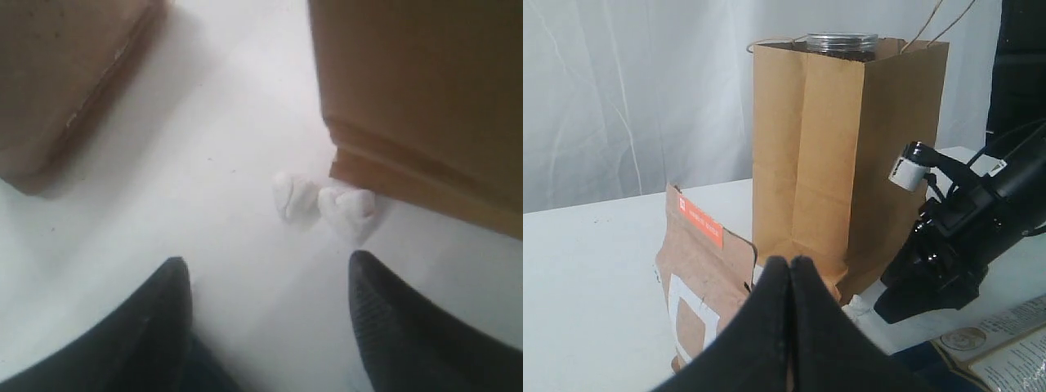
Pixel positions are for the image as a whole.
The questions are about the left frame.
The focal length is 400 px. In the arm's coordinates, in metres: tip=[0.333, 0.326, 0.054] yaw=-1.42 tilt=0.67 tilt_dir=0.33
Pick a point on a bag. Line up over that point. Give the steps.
Bag: pixel (426, 98)
Spot straight below the gripper: (276, 294)
Error right in the picture ≈ 0.038 m
Error up in the picture ≈ 0.040 m
Picture right, in the arm's axes = (cos(yaw), sin(yaw)) = (cos(-1.42), sin(-1.42)) = (0.150, -0.989)
Picture up, in the arm's axes = (-sin(yaw), cos(yaw)) = (0.989, 0.150)
Move = error right * picture right + error up * picture up = 0.038 * (0.150, -0.989) + 0.040 * (0.989, 0.150) = (0.045, -0.032) m
Target = tip + move = (0.333, 0.326) + (0.045, -0.032) = (0.378, 0.294) m
Length of the move = sqrt(0.045^2 + (-0.032)^2) = 0.055 m
Lined up to begin with (within 0.02 m)? 0.055 >= 0.02, so no
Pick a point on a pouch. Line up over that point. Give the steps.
Pouch: pixel (65, 81)
Spot straight below the gripper: (276, 294)
Error right in the picture ≈ -0.093 m
Error up in the picture ≈ 0.091 m
Picture right, in the arm's axes = (cos(yaw), sin(yaw)) = (cos(-1.42), sin(-1.42)) = (0.150, -0.989)
Picture up, in the arm's axes = (-sin(yaw), cos(yaw)) = (0.989, 0.150)
Move = error right * picture right + error up * picture up = -0.093 * (0.150, -0.989) + 0.091 * (0.989, 0.150) = (0.076, 0.106) m
Target = tip + move = (0.333, 0.326) + (0.076, 0.106) = (0.409, 0.432) m
Length of the move = sqrt(0.076^2 + 0.106^2) = 0.130 m
Lined up to begin with (within 0.02 m)? 0.130 >= 0.02, so no
